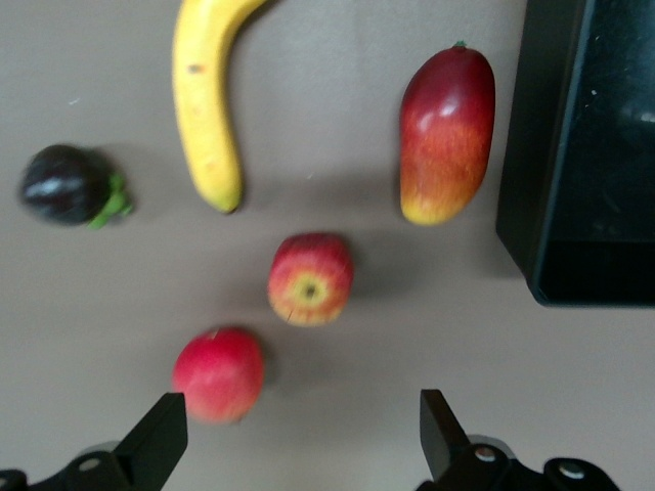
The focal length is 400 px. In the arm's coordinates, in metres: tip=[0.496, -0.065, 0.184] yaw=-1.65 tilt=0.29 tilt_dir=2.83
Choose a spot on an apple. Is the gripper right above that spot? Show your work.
Apple: at (310, 279)
Going straight down, the gripper lands at: (328, 268)
Gap right in the picture ≈ -0.013 m
Gap up in the picture ≈ -0.008 m
Picture right, in the arm's axes = (cos(yaw), sin(yaw)) = (cos(-1.65), sin(-1.65)) = (-0.079, -0.997)
Picture up, in the arm's axes = (-sin(yaw), cos(yaw)) = (0.997, -0.079)
Move = gap right * picture right + gap up * picture up = -0.013 * (-0.079, -0.997) + (-0.008) * (0.997, -0.079) = (-0.007, 0.014) m
Goal = tip + move = (0.496, -0.065) + (-0.007, 0.014) = (0.489, -0.051) m
Distance to move = sqrt((-0.007)^2 + 0.014^2) = 0.016 m
Lined up (within 0.02 m)? 0.016 < 0.02, so yes
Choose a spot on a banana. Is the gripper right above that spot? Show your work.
Banana: at (204, 114)
Going straight down, the gripper lands at: (328, 268)
Gap right in the picture ≈ -0.086 m
Gap up in the picture ≈ 0.109 m
Picture right, in the arm's axes = (cos(yaw), sin(yaw)) = (cos(-1.65), sin(-1.65)) = (-0.079, -0.997)
Picture up, in the arm's axes = (-sin(yaw), cos(yaw)) = (0.997, -0.079)
Move = gap right * picture right + gap up * picture up = -0.086 * (-0.079, -0.997) + 0.109 * (0.997, -0.079) = (0.115, 0.077) m
Goal = tip + move = (0.496, -0.065) + (0.115, 0.077) = (0.611, 0.012) m
Distance to move = sqrt(0.115^2 + 0.077^2) = 0.138 m
Lined up (within 0.02 m)? 0.138 >= 0.02, so no
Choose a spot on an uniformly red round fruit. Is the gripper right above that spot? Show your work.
Uniformly red round fruit: at (218, 373)
Going straight down, the gripper lands at: (328, 268)
Gap right in the picture ≈ -0.092 m
Gap up in the picture ≈ -0.092 m
Picture right, in the arm's axes = (cos(yaw), sin(yaw)) = (cos(-1.65), sin(-1.65)) = (-0.079, -0.997)
Picture up, in the arm's axes = (-sin(yaw), cos(yaw)) = (0.997, -0.079)
Move = gap right * picture right + gap up * picture up = -0.092 * (-0.079, -0.997) + (-0.092) * (0.997, -0.079) = (-0.084, 0.099) m
Goal = tip + move = (0.496, -0.065) + (-0.084, 0.099) = (0.412, 0.034) m
Distance to move = sqrt((-0.084)^2 + 0.099^2) = 0.130 m
Lined up (within 0.02 m)? 0.130 >= 0.02, so no
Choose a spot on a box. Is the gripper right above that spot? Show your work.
Box: at (595, 153)
Going straight down, the gripper lands at: (328, 268)
Gap right in the picture ≈ 0.204 m
Gap up in the picture ≈ 0.073 m
Picture right, in the arm's axes = (cos(yaw), sin(yaw)) = (cos(-1.65), sin(-1.65)) = (-0.079, -0.997)
Picture up, in the arm's axes = (-sin(yaw), cos(yaw)) = (0.997, -0.079)
Move = gap right * picture right + gap up * picture up = 0.204 * (-0.079, -0.997) + 0.073 * (0.997, -0.079) = (0.057, -0.209) m
Goal = tip + move = (0.496, -0.065) + (0.057, -0.209) = (0.553, -0.274) m
Distance to move = sqrt(0.057^2 + (-0.209)^2) = 0.217 m
Lined up (within 0.02 m)? 0.217 >= 0.02, so no
